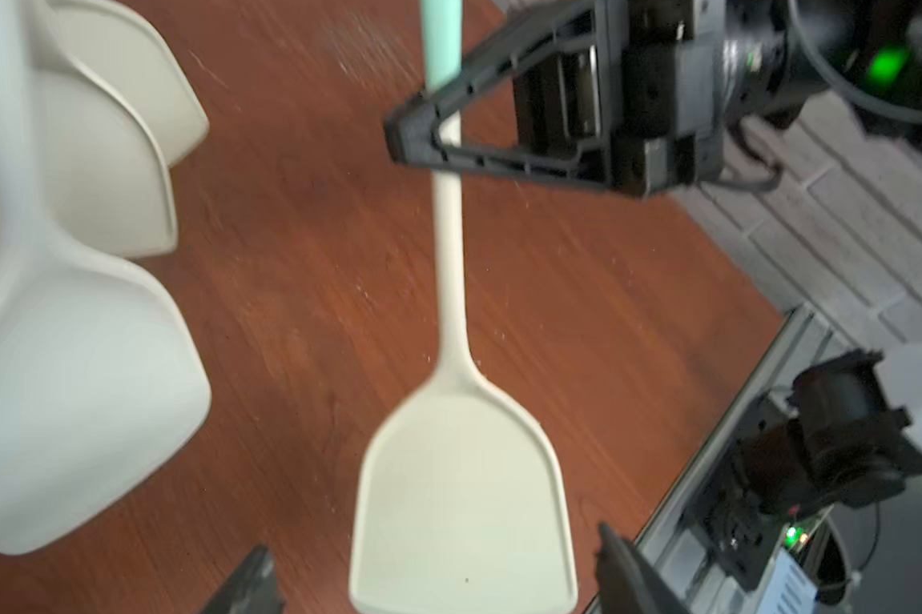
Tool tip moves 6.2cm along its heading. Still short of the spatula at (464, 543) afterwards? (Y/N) Y.
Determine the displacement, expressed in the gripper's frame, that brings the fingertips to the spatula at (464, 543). Using the gripper's own axes, the move from the fingertips to the spatula at (464, 543) is 0.9cm right, 11.8cm down and 9.0cm forward.
